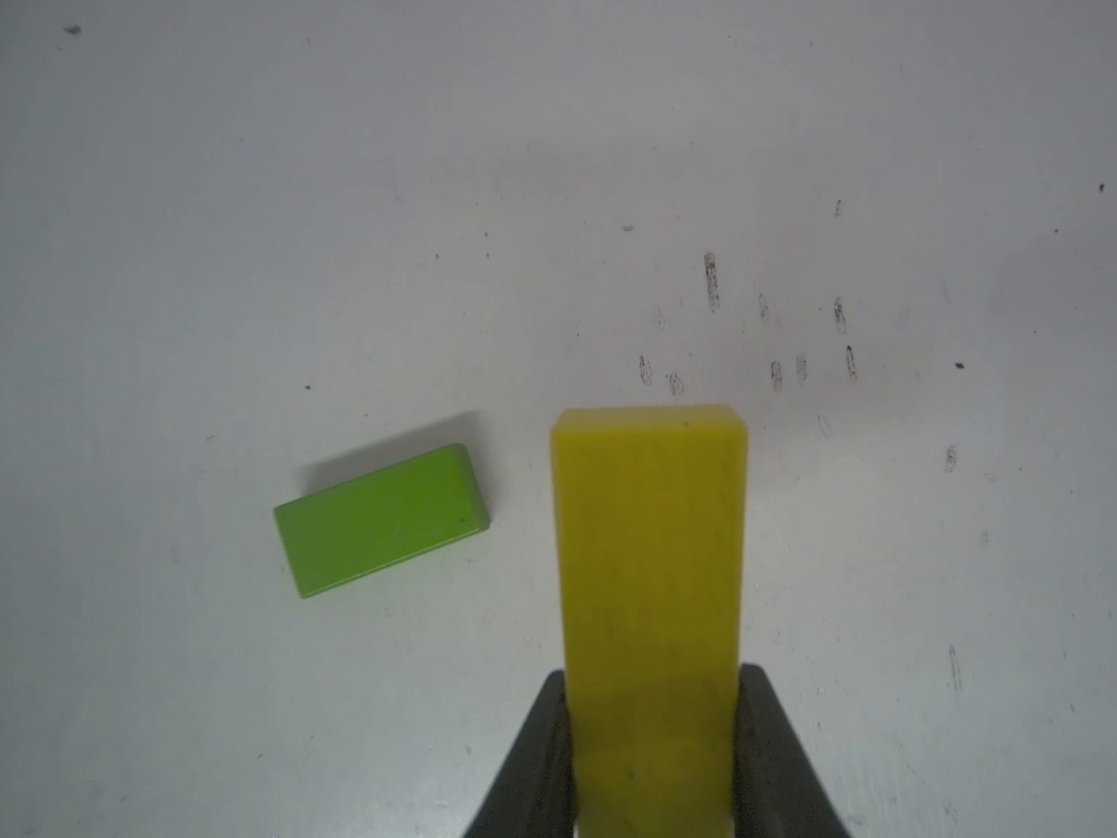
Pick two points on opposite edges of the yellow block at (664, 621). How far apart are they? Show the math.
Actual span ≈ 2.8 cm
Edges: (563, 621), (738, 621)
Apparent span = 738 − 563 = 175 px
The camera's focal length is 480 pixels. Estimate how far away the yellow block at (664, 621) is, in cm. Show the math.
Depth = focal length × actual span / apparent span = 480 × 2.8 / 175 = 7.7 cm
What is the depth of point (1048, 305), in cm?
20.3
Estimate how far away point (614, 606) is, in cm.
7.7
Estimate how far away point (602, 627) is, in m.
0.077
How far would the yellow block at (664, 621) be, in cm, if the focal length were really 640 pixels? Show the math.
Depth = focal length × actual span / apparent span = 640 × 2.8 / 175 = 10.2 cm
